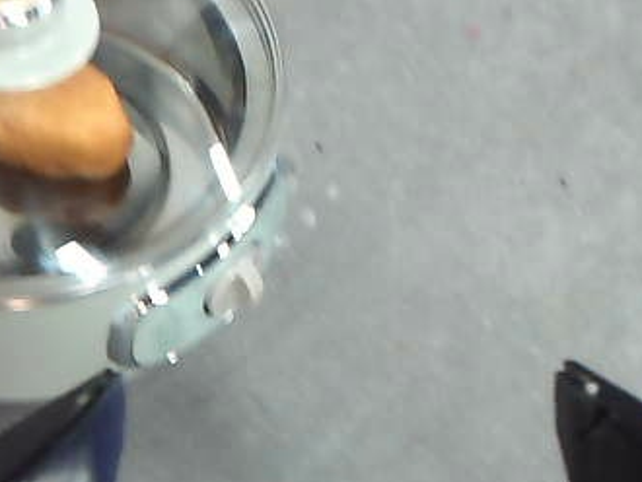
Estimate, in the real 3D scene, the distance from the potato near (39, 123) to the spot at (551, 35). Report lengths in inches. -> 15.4in
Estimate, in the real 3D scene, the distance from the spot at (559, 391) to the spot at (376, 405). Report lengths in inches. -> 14.4in
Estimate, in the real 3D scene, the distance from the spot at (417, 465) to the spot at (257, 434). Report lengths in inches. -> 3.5in
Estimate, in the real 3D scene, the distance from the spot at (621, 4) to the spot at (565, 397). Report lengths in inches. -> 24.1in
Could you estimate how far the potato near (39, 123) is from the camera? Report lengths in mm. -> 415mm
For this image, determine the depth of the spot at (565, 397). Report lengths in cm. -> 12.9cm
